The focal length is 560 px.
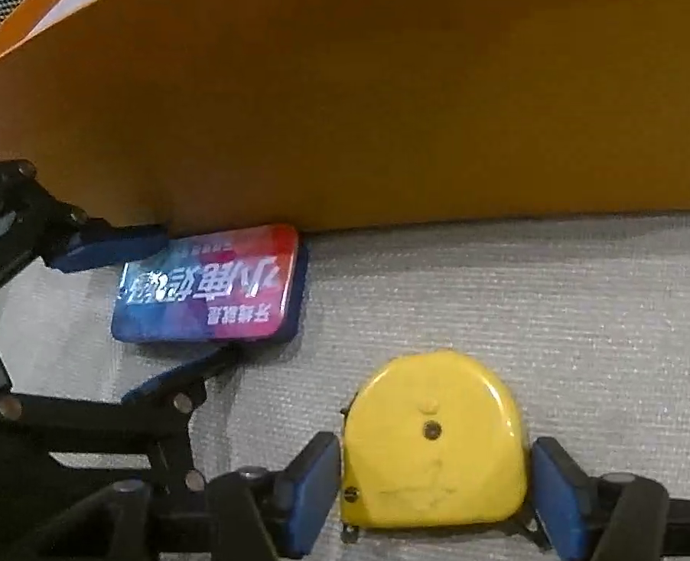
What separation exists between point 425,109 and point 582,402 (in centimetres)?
9.4

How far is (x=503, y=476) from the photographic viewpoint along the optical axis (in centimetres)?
12.5

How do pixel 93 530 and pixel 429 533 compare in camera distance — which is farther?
pixel 429 533

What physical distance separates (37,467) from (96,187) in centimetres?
12.4

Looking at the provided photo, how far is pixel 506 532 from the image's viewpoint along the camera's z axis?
145 mm

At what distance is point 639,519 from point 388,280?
13.6 cm

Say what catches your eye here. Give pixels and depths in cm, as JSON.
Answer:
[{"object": "orange cardboard box", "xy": [447, 66], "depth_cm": 13.8}, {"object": "yellow plastic tape measure", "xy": [437, 450], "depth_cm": 13.2}]

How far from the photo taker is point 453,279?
0.192 meters

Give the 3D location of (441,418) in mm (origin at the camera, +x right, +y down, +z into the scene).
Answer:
(22, 32, 133)

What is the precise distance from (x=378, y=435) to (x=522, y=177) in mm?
89

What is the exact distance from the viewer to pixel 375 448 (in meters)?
0.138

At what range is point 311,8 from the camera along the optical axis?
0.422ft

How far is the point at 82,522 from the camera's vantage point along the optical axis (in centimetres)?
7.8

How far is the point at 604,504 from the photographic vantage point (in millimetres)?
88

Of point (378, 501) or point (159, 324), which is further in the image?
point (159, 324)

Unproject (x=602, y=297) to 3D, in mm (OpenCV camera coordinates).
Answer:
(79, 5, 167)

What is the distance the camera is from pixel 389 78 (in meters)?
0.145

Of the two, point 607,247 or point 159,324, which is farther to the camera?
point 159,324
